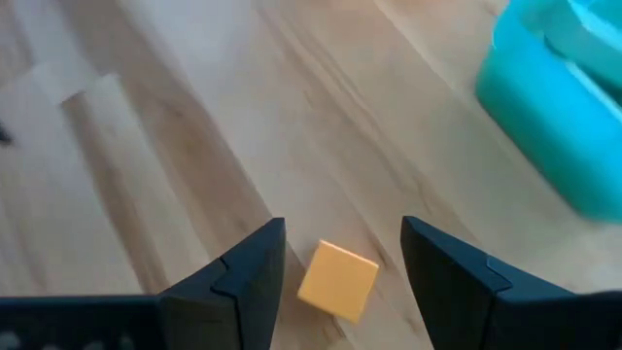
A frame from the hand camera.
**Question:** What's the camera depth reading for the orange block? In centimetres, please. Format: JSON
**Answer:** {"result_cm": 14.7}

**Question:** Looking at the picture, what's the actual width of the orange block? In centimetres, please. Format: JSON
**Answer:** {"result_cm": 3.0}

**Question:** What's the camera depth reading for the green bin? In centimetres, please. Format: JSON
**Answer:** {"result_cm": 14.8}

